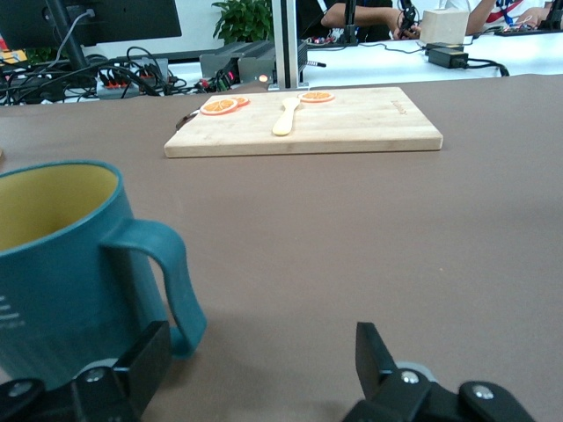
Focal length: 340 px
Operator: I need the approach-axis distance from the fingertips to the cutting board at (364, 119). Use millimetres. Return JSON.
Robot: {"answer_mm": 298}
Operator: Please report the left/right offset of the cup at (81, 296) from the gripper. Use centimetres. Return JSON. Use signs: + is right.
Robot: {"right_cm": -7}
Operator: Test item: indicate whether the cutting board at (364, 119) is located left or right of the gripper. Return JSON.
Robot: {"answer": "right"}
